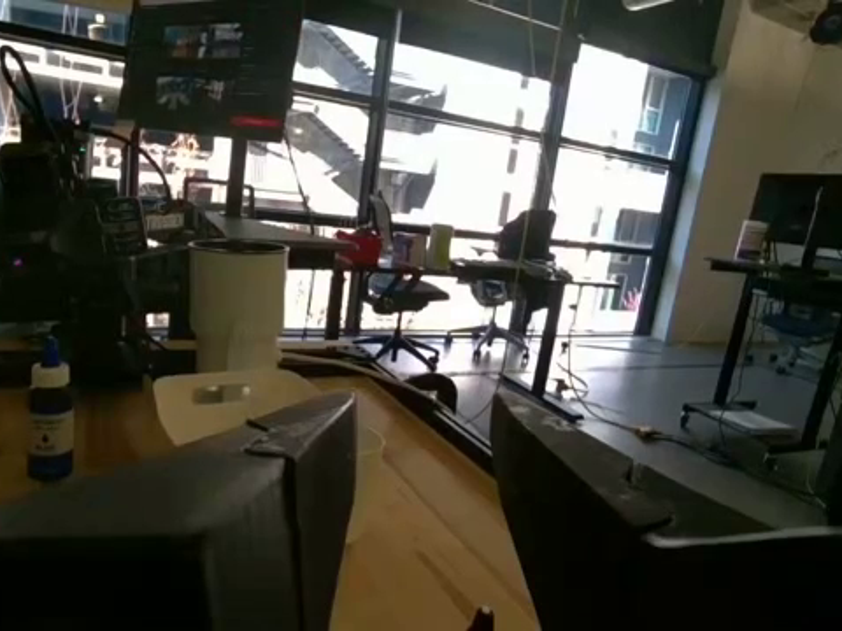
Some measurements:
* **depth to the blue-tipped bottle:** 457 mm
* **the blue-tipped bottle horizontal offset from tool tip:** 277 mm left
